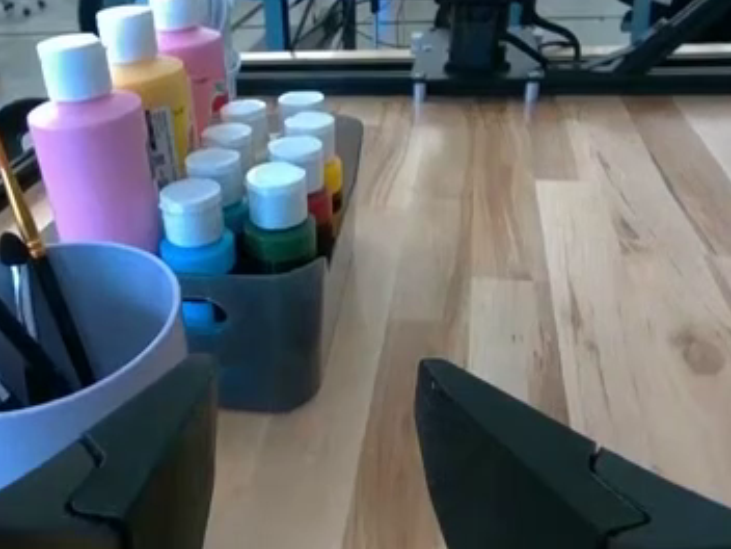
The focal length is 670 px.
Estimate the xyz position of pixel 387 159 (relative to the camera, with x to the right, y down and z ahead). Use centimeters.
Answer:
(1.6, -9.7, 57.7)

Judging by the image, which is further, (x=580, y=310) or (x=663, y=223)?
(x=663, y=223)

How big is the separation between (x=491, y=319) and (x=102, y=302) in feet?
0.778

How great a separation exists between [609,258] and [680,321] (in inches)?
2.64

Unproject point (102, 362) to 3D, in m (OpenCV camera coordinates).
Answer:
(-0.083, 0.028, 0.202)

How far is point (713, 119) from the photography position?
0.638 meters

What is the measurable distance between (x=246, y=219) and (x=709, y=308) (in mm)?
254

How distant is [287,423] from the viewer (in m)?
0.311

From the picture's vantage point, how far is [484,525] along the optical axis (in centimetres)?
8.4

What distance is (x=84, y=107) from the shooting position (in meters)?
0.265

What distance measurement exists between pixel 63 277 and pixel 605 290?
12.20 inches

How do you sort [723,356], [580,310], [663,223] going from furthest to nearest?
[663,223], [580,310], [723,356]

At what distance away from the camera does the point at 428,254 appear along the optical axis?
44.2cm

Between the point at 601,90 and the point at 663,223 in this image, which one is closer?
the point at 663,223

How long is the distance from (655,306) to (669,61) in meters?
0.438

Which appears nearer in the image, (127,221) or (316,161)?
(127,221)

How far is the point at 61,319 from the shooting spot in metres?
0.191

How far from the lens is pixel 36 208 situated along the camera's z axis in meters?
0.511

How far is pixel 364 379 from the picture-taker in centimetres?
33.8

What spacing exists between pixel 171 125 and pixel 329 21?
2.001 metres

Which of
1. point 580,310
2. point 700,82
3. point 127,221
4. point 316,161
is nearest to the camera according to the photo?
point 127,221

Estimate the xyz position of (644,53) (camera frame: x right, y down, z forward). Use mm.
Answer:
(268, -216, 704)

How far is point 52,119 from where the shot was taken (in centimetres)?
26.2
